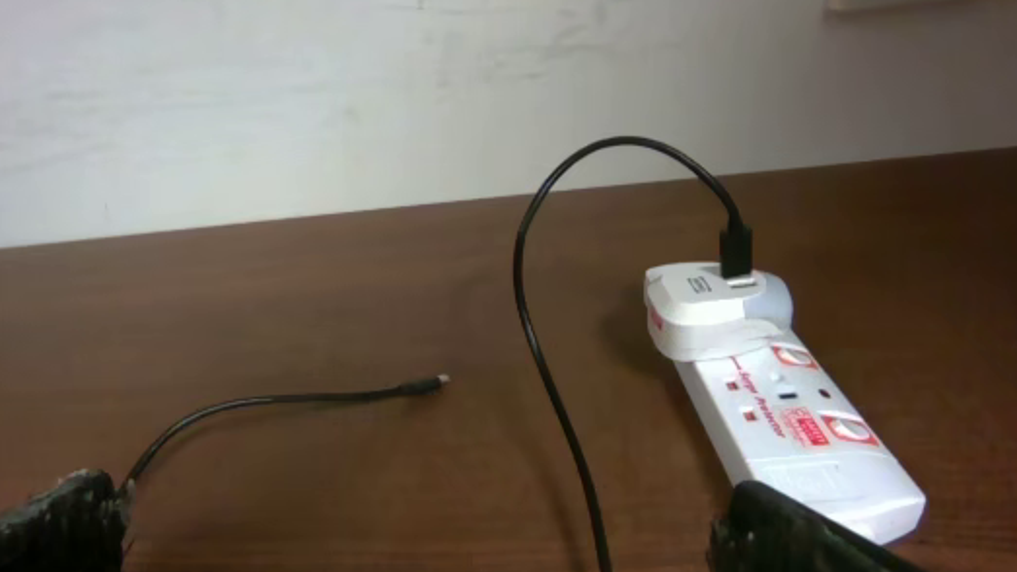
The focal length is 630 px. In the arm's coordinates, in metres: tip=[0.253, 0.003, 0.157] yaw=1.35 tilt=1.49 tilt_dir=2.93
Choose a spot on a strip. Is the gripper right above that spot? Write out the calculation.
Strip: at (792, 423)
Where the gripper would land: below the picture
Error right in the picture ≈ 0.151 m
Error up in the picture ≈ 0.157 m
Picture right, in the arm's axes = (cos(yaw), sin(yaw)) = (cos(1.35), sin(1.35)) = (0.219, 0.976)
Picture up, in the arm's axes = (-sin(yaw), cos(yaw)) = (-0.976, 0.219)
Move = error right × picture right + error up × picture up = 0.151 × (0.219, 0.976) + 0.157 × (-0.976, 0.219) = (-0.120, 0.182) m
Target = tip + move = (0.253, 0.003) + (-0.120, 0.182) = (0.133, 0.185) m
Length of the move = √((-0.120)² + 0.182²) = 0.218 m
Lined up (within 0.02 m)? 0.218 ≥ 0.02, so no
